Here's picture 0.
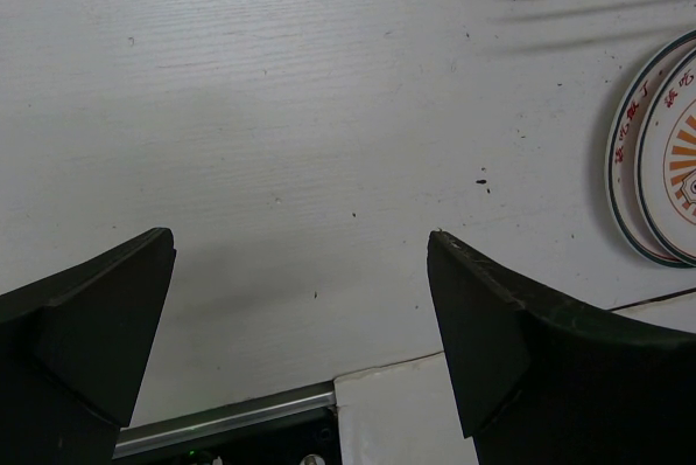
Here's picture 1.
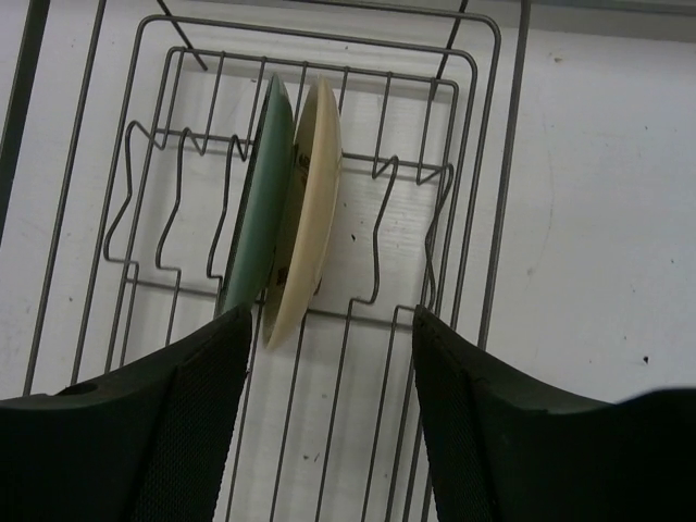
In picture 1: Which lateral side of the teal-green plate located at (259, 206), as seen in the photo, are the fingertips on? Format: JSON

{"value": "right"}

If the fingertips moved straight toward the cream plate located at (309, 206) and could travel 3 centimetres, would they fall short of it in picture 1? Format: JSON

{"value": true}

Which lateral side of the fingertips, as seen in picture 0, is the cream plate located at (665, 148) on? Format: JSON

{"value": "right"}

